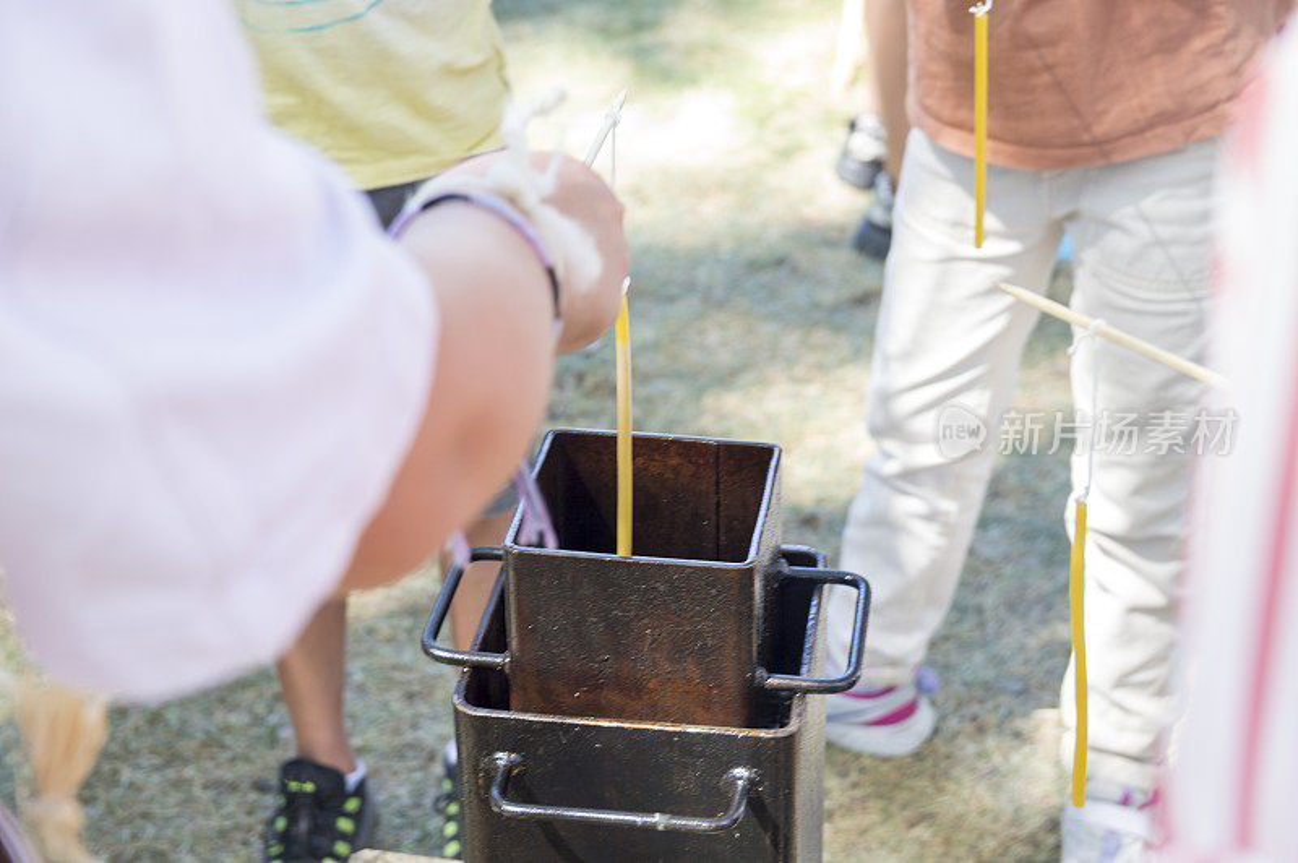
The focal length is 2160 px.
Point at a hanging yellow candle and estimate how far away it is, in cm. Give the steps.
Pixel: (1078, 566)
Endpoints: (1078, 805), (1097, 318)
Span in the image = √((1097 - 1078)² + (805 - 318)²) = 487 px
Real span ≈ 31.3 cm
Distance from the camera = focal length · real span / span in the image = 2160 · 31.3 / 487 = 138.8 cm
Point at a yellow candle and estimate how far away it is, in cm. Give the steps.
Pixel: (1078, 649)
Endpoints: (1078, 503), (1081, 805)
Span in the image = √((1081 - 1078)² + (805 - 503)²) = 302 px
Real span ≈ 19.4 cm
Distance from the camera = focal length · real span / span in the image = 2160 · 19.4 / 302 = 138.8 cm
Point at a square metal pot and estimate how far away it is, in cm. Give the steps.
Pixel: (654, 592)
Endpoints: (424, 638), (859, 576)
Span in the image = √((859 - 424)² + (638 - 576)²) = 439 px
Real span ≈ 25.2 cm
Distance from the camera = focal length · real span / span in the image = 2160 · 25.2 / 439 = 124.0 cm
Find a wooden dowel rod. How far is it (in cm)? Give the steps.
Pixel: (1115, 336)
Endpoints: (997, 283), (1229, 385)
Span in the image = √((1229 - 997)² + (385 - 283)²) = 253 px
Real span ≈ 14.9 cm
Distance from the camera = focal length · real span / span in the image = 2160 · 14.9 / 253 = 127.2 cm
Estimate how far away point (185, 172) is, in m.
0.821
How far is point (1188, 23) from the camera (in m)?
1.468
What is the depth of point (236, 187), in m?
0.830
